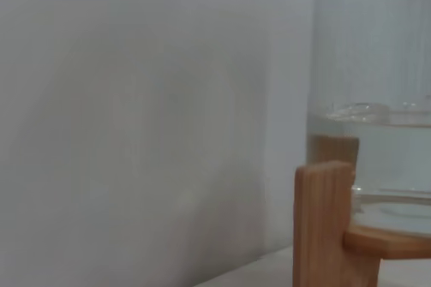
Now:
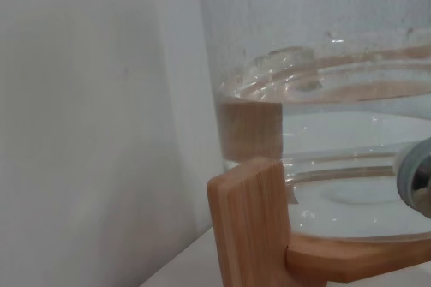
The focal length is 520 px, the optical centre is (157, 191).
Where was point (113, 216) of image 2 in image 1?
[201, 216]
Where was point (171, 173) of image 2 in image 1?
[252, 196]
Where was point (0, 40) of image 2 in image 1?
[155, 63]
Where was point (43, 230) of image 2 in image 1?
[150, 210]
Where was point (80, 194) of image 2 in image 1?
[182, 191]
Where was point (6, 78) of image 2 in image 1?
[152, 90]
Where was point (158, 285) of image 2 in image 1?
[226, 282]
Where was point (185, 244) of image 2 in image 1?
[252, 260]
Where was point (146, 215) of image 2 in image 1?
[226, 224]
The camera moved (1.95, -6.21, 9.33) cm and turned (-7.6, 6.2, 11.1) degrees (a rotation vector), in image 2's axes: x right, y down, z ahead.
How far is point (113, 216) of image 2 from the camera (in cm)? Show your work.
Match in image 1: (201, 216)
Lens distortion: small
With the camera's turn undone = (201, 216) rotated by (7.6, -6.2, -11.1) degrees = (142, 144)
Shift in y = 144 - 216 = -72 px
Pixels from centre = 144 - 191 = -47 px
Depth = (focal length * move down - pixels from centre * move ahead) / shift = (520 * (-6.21) - (-47) * 9.33) / (-72) = (-3229.2 - (-438.51)) / (-72) = -2790.69 / (-72) = 38.8 cm
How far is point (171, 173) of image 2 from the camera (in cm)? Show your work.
Match in image 1: (252, 196)
Lens distortion: small
With the camera's turn undone = (252, 196) rotated by (7.6, -6.2, -11.1) degrees = (188, 115)
Shift in y = 115 - 173 = -58 px
Pixels from centre = 115 - 191 = -76 px
Depth = (focal length * move down - pixels from centre * move ahead) / shift = (520 * (-6.21) - (-76) * 9.33) / (-58) = (-3229.2 - (-709.08)) / (-58) = -2520.12 / (-58) = 43.5 cm
